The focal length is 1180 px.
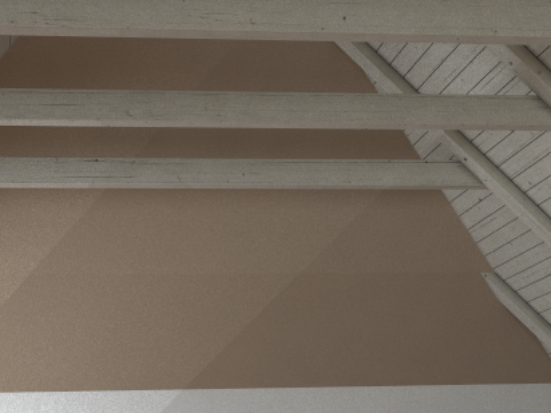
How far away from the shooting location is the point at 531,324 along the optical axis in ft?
15.3

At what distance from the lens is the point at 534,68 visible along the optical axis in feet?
11.5

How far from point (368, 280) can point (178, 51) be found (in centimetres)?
114

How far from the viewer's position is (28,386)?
443 centimetres

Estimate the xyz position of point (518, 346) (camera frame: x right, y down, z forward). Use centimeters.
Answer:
(97, 56, 480)

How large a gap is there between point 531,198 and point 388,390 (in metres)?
1.07

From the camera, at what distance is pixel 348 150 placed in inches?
171

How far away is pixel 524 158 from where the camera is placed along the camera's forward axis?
3.94 meters

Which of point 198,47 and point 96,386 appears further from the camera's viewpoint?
point 96,386

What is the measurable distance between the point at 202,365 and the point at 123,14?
209 centimetres

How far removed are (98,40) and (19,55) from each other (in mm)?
263

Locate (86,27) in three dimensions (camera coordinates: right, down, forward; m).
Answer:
(-0.42, -0.39, 2.70)

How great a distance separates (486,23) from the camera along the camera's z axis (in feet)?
9.55

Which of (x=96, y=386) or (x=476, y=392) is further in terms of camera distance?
(x=476, y=392)

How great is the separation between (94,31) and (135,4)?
11 cm

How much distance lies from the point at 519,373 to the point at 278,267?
1145 mm

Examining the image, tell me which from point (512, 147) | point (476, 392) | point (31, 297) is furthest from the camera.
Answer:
point (476, 392)

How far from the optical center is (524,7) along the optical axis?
294cm

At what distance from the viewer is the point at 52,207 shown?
4.19 metres

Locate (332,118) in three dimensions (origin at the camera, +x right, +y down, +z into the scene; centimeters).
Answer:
(15, -24, 343)

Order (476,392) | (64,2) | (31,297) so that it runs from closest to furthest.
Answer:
(64,2) → (31,297) → (476,392)

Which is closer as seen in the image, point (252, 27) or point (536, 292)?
point (252, 27)

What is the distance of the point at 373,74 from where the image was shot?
162 inches
